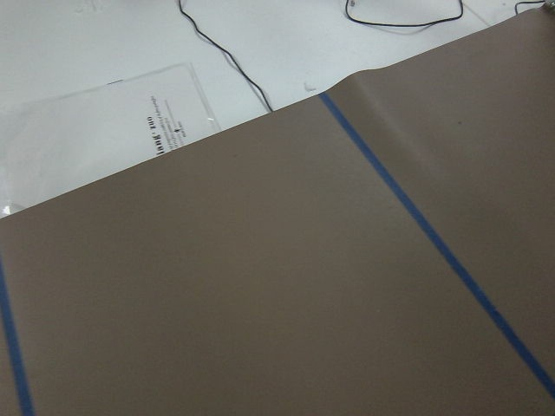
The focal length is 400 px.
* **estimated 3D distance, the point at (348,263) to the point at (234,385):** 6 in
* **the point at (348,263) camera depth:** 15 in
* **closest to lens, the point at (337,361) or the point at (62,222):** the point at (337,361)
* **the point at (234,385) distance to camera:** 13 in
